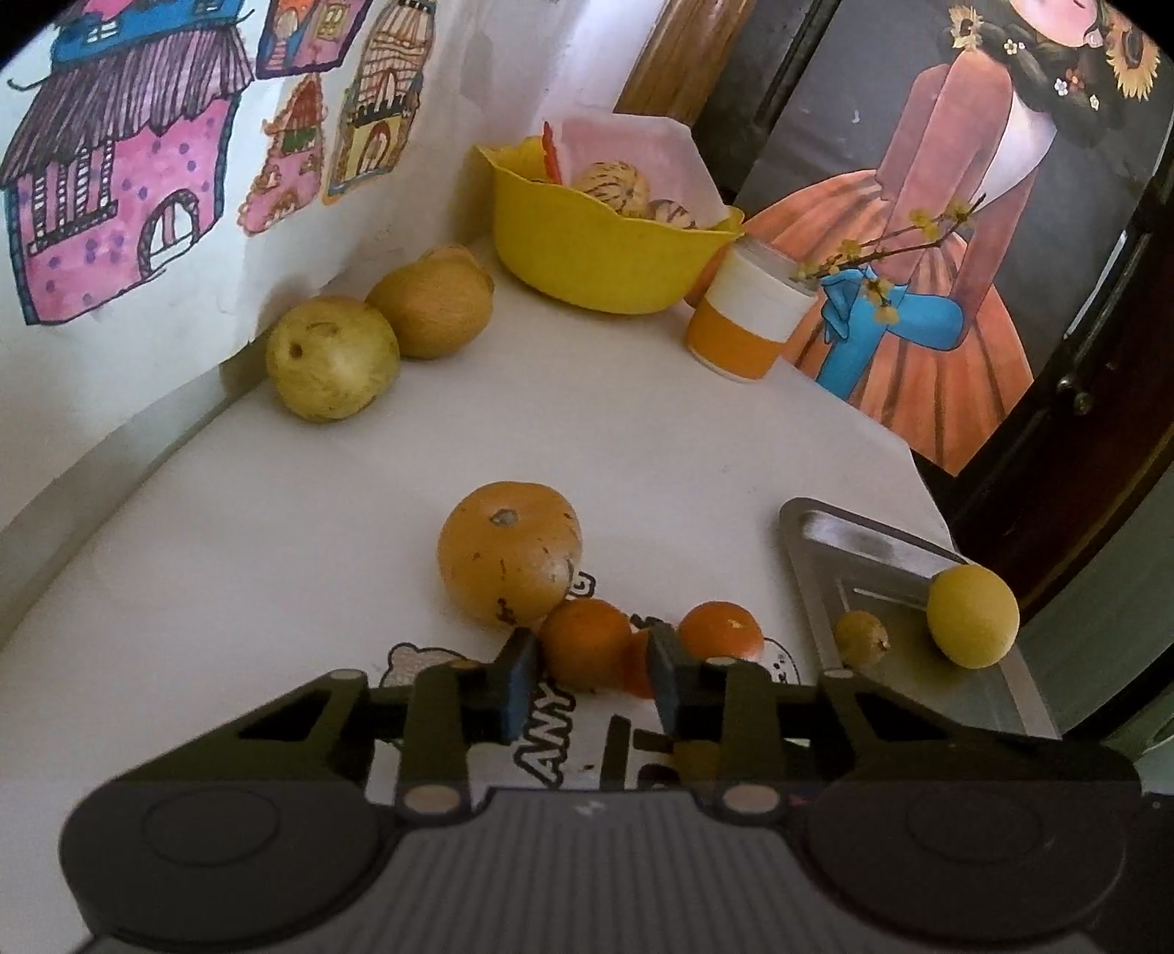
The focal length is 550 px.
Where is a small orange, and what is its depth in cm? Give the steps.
Location: (585, 637)
Edges: (585, 598), (585, 690)
Apparent span = 690 − 598 = 92 px
Actual span ≈ 2.9 cm
Distance = focal length × actual span / apparent span = 550 × 2.9 / 92 = 17.3 cm
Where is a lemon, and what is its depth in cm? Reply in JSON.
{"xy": [972, 610], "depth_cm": 23.7}
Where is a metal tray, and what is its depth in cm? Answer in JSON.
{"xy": [850, 561], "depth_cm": 29.2}
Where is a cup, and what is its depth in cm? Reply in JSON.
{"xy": [752, 306], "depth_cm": 37.8}
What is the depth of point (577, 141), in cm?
30.5
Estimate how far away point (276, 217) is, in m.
0.148
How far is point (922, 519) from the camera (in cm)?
39.5
